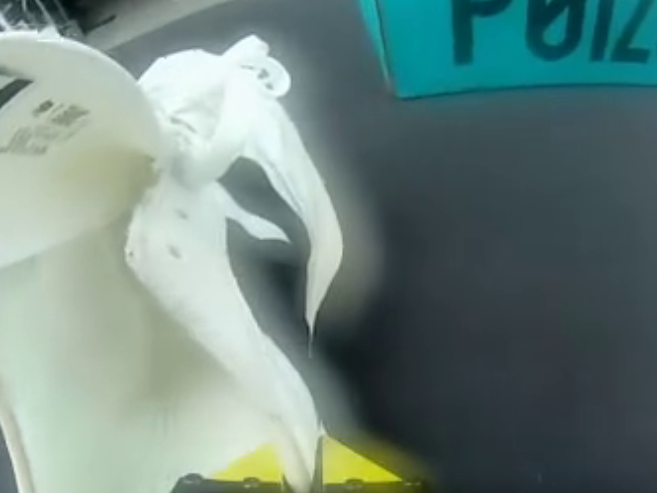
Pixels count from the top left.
Less than 500 millimeters from the camera: is that where the spot at 493,305 is? Reply YES or NO.
YES
Tell me if the spot at 517,99 is nearer to the camera than 200 millimeters. Reply YES or NO.
NO
Range to the spot at 511,42?
Around 263 millimeters.
Find out if the spot at 301,92 is farther than 200 millimeters from the camera
Reply YES or NO.
YES
Please give distance of the spot at 511,42 from the spot at 517,99.
Best guess: 48 millimeters.
What's the depth to the spot at 376,163?
About 281 millimeters from the camera.
Camera-to-spot at 628,198 range?
Looks like 227 millimeters.
